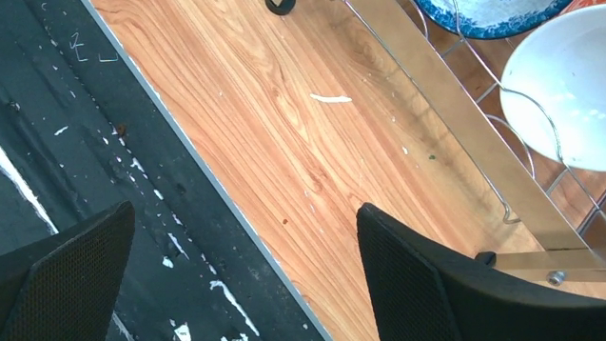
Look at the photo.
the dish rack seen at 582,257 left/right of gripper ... right
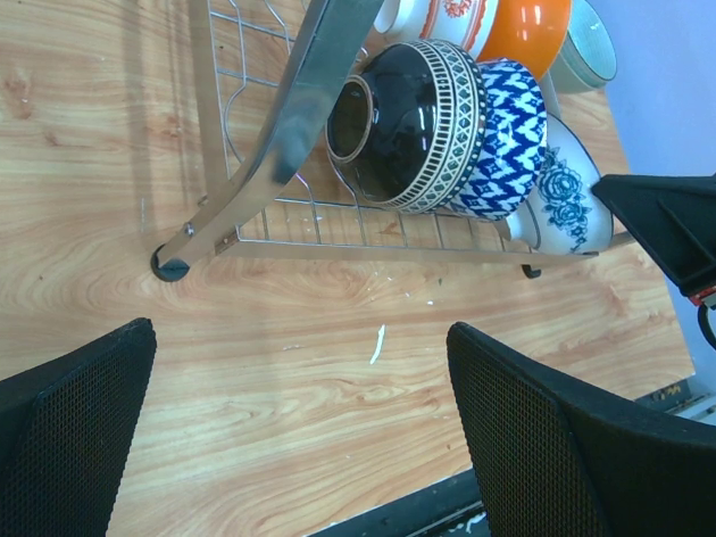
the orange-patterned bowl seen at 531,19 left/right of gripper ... right
